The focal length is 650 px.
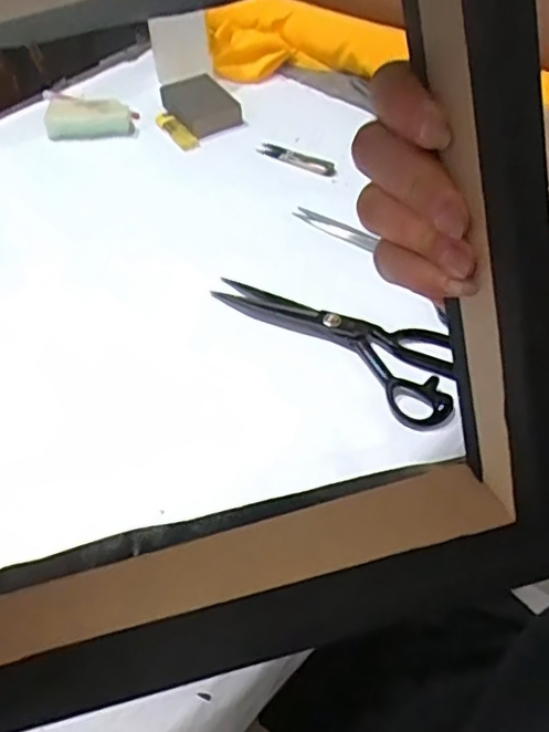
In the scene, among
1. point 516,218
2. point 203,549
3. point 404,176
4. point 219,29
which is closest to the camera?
point 516,218

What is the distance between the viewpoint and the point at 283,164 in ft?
2.515

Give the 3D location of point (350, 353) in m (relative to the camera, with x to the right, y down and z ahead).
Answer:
(0.067, -0.011, 0.573)

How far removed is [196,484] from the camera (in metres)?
0.607

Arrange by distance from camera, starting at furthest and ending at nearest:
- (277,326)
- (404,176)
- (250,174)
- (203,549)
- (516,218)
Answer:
(250,174)
(277,326)
(203,549)
(404,176)
(516,218)

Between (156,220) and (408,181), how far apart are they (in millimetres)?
626

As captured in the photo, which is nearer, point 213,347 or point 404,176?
point 404,176

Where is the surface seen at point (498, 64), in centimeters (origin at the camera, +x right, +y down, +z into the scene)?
(6.6, -8.8, 19.3)

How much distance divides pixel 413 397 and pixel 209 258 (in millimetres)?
364

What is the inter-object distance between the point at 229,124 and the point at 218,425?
0.423 m

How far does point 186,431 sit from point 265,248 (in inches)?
9.72

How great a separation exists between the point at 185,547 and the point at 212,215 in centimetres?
55.1

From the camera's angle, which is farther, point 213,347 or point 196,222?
point 196,222

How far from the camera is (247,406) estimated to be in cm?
61.1

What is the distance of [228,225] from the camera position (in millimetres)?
785

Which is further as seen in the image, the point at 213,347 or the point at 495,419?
the point at 213,347

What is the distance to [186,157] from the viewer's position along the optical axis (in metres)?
0.798

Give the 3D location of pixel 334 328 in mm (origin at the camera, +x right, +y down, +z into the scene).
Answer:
(53, -33, 580)

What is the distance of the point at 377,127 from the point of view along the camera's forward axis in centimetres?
24.8

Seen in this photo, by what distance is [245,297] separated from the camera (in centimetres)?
61.7

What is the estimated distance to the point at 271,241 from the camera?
74.5 centimetres

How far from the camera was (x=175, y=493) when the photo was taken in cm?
60.1

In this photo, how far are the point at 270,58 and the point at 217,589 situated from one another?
77.4cm
